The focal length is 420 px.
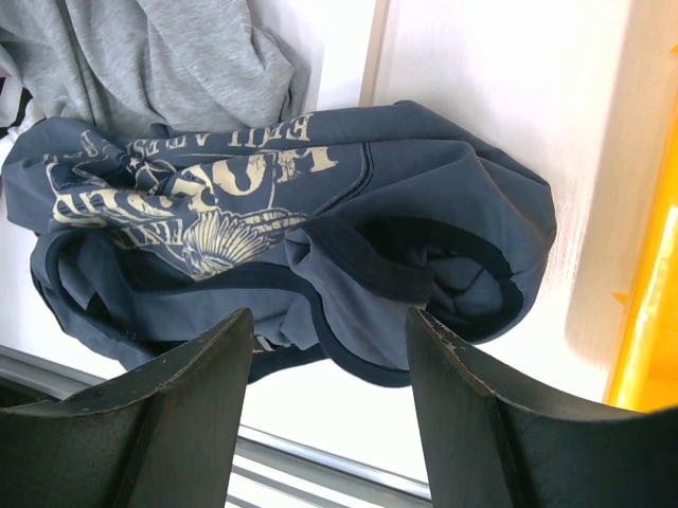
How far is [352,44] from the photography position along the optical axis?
254 millimetres

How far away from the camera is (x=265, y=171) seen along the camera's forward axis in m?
0.243

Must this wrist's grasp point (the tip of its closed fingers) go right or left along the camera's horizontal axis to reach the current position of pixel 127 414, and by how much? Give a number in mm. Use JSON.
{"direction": "left", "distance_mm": 27}

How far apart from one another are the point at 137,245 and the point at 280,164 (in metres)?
0.137

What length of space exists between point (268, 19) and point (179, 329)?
0.758 ft

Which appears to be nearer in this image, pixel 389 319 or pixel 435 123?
pixel 389 319

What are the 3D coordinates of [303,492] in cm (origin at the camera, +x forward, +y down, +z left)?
(33.2, 19.0, 2.9)

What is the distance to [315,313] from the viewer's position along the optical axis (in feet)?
0.736

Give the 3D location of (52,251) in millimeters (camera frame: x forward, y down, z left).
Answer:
(271, -4, 189)

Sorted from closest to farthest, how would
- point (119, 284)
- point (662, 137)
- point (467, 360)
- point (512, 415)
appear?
point (512, 415)
point (467, 360)
point (662, 137)
point (119, 284)

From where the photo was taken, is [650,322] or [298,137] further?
[298,137]

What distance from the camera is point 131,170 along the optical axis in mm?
286

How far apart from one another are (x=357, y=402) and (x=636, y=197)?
0.716 ft

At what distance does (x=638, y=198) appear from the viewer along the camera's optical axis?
223 mm

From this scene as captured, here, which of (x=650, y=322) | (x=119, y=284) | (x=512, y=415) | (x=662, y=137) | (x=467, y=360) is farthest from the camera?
(x=119, y=284)

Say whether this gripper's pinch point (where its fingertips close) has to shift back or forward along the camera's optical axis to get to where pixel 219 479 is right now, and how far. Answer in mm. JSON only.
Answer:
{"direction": "back", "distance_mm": 43}

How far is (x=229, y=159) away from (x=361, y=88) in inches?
3.63

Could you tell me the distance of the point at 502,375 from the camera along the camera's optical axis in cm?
8.7

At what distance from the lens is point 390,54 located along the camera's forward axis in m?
0.262

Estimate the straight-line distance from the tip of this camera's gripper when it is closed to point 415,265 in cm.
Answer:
9.9

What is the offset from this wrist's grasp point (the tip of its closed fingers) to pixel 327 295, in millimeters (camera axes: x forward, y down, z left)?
(46, -2, 1)

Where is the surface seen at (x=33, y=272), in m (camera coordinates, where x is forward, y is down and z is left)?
(0.289, 0.011, 0.215)

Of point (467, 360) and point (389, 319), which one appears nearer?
point (467, 360)

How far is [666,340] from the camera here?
22.3cm

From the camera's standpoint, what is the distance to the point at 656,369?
223 mm

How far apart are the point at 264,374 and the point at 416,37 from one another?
0.252 meters

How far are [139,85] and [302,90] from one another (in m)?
0.118
